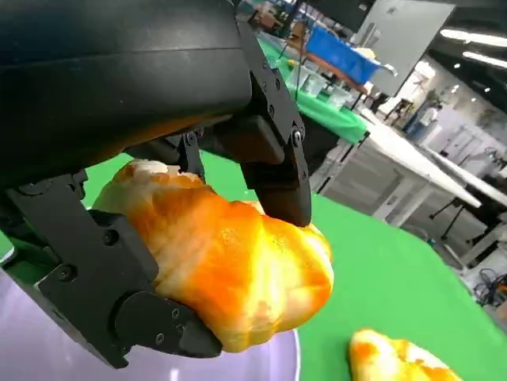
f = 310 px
**Question:** Say the depth of the bread near 379,357. (in cm) Number only.
**Answer:** 24.8

**Question:** Whats the length of the blue bin
(in cm) Number only.
**Answer:** 22.4

**Question:** Which is closer: the lilac plate, the blue bin?
**Answer:** lilac plate

**Question:** Distance of the blue bin near 322,44 relative to the lilac plate near 37,352? (in cm) Number only.
**Answer:** 99.7

